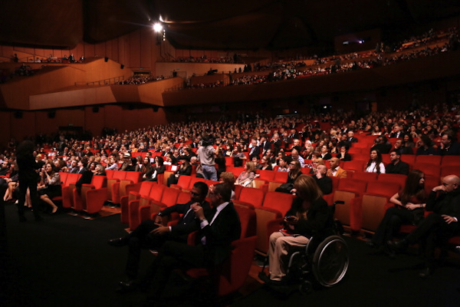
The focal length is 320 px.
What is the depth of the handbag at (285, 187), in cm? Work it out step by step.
Opposite edges: (275, 189), (291, 192)
Actual size ≈ 17.5 cm
Size in the image = √((291 − 275)² + (192 − 189)²) = 16 px
Distance = focal length × actual size / size in the image = 320 × 17.5 / 16 = 350.0 cm
